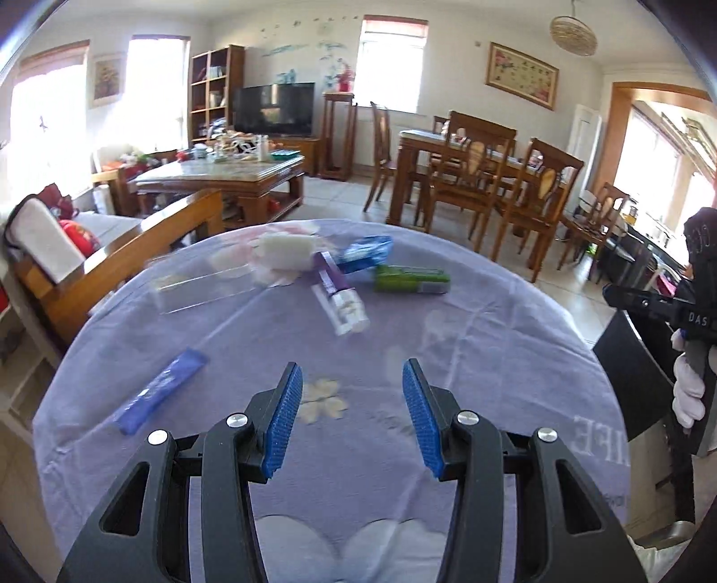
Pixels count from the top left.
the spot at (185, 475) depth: 7 cm.
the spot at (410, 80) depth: 256 cm.
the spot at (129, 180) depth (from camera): 188 cm.
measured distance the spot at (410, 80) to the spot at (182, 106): 333 cm.
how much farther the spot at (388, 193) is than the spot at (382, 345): 248 cm.
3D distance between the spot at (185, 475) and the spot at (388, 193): 292 cm.
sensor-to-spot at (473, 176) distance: 149 cm.
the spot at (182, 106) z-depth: 282 cm.
